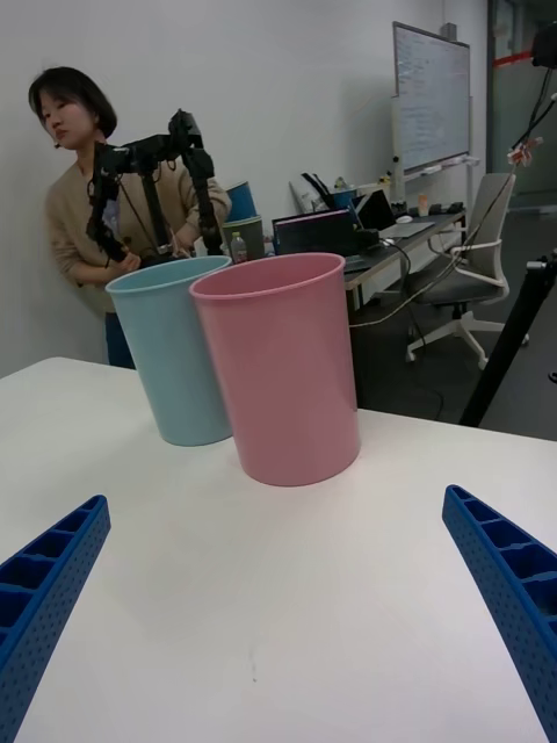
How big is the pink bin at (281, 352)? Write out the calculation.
Physical span ≈ 26.7 cm
Opposite edges: (263, 260), (313, 482)
Span in the image = √((313 - 263)² + (482 - 260)²) = 228 px
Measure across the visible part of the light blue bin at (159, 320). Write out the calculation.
Physical span ≈ 24.4 cm
Opposite edges: (168, 262), (168, 441)
Span in the image = 441 - 262 = 179 px
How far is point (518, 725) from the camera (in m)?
0.259
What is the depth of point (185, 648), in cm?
34.1
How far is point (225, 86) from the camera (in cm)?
210.7
